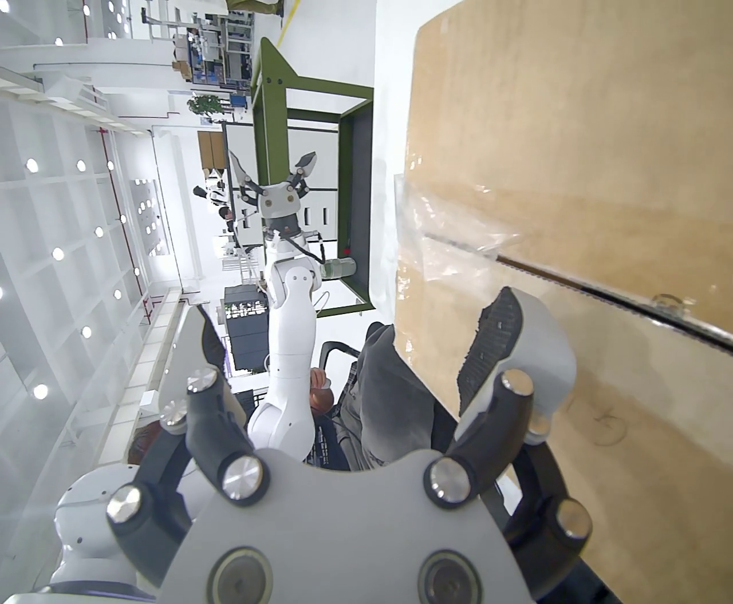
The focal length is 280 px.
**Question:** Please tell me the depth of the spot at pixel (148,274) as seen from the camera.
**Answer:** Close to 6.19 meters.

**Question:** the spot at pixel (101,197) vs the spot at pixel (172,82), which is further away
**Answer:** Probably the spot at pixel (101,197).

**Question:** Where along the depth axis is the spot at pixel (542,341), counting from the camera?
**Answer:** The camera is 0.08 meters from the spot at pixel (542,341).

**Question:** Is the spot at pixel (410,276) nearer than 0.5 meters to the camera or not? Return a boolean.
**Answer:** True

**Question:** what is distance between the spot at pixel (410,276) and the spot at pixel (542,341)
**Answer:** My estimate is 0.13 meters.

